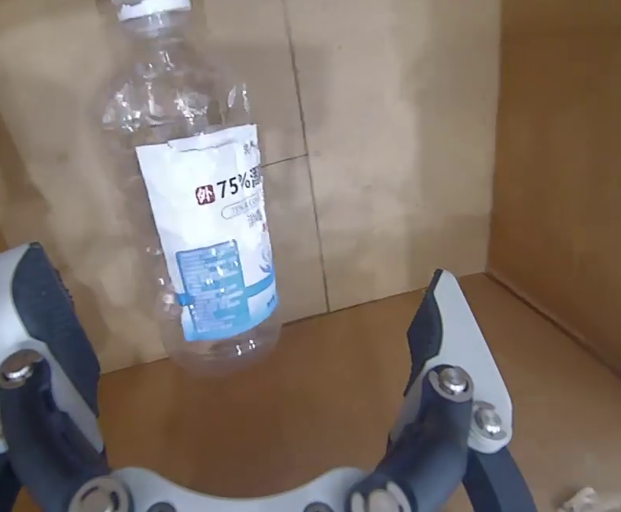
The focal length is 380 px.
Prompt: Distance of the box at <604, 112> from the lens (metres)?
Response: 0.170 metres

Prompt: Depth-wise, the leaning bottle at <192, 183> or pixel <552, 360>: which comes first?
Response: the leaning bottle at <192, 183>

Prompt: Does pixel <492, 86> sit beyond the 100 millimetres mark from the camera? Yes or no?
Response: yes

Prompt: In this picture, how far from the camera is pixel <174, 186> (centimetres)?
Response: 14.1 centimetres

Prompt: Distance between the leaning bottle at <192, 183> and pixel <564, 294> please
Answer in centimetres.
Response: 20.3 centimetres

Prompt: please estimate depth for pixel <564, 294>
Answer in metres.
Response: 0.221 metres

